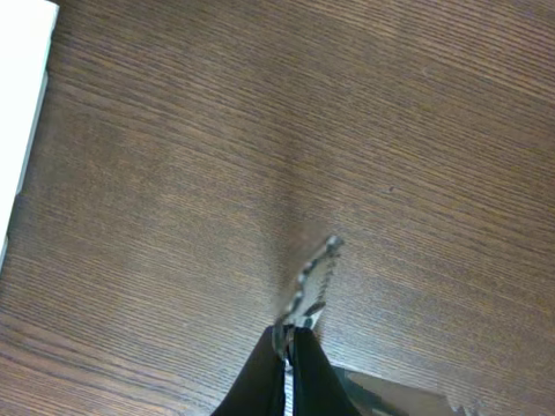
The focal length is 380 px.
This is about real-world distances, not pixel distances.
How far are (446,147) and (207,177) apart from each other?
15.4cm

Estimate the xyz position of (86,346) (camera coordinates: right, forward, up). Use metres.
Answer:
(-0.125, 0.247, -0.091)

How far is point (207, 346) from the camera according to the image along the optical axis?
24.8cm

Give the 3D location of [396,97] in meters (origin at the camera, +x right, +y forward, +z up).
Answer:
(0.075, 0.235, 0.070)

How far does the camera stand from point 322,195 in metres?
0.239

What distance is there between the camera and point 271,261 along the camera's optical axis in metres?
0.242

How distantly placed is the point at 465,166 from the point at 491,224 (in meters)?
0.042

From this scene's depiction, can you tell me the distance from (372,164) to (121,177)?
15.9cm

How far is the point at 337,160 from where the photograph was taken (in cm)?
23.7

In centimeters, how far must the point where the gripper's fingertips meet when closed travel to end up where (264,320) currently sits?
15.7

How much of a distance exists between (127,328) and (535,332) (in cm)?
27.4

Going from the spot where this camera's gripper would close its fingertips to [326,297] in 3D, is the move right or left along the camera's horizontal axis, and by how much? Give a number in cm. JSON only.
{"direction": "right", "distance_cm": 3.0}

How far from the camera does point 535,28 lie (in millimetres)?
231

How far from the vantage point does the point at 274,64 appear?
233 millimetres

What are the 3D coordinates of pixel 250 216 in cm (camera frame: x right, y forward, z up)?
(-1.7, 23.9, -0.5)

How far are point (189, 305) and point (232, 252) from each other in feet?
0.149

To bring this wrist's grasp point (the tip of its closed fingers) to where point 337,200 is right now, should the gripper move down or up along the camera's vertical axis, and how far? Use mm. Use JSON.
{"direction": "up", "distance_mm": 39}

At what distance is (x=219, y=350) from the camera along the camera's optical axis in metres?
0.248

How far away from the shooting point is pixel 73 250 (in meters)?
0.241

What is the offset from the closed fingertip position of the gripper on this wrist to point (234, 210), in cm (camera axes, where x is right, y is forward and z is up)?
(-2.9, 14.4, 3.3)

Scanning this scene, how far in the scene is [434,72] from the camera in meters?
0.234

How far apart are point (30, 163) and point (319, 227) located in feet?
0.609
